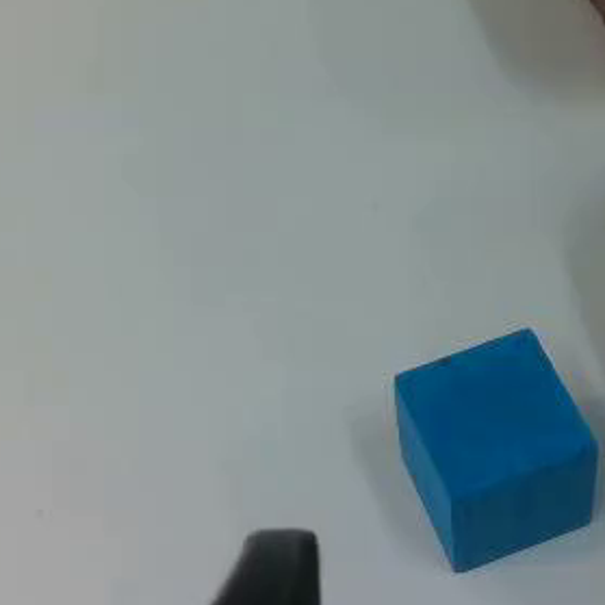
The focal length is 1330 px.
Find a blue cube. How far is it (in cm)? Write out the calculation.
Pixel: (499, 449)
Edge pixels: (462, 352), (534, 543)
Size in pixels = sqrt((534 - 462)**2 + (543 - 352)**2) = 204 px
Physical size ~ 6.6 cm
Depth = focal length * physical size / size in pixels = 1330 * 6.6 / 204 = 43.0 cm
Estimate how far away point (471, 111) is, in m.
0.57
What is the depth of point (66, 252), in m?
0.53
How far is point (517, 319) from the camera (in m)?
0.49
